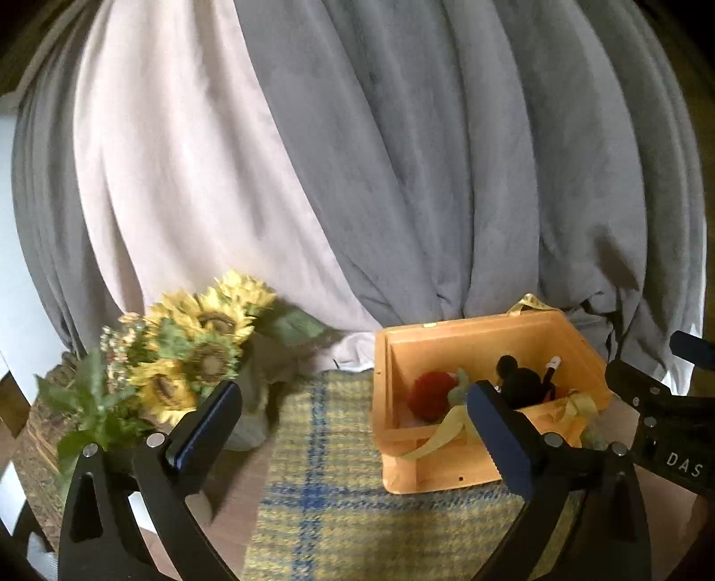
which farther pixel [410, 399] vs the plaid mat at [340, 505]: pixel [410, 399]
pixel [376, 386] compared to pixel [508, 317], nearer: pixel [376, 386]
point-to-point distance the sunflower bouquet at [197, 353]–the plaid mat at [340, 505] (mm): 257
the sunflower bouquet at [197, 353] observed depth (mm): 261
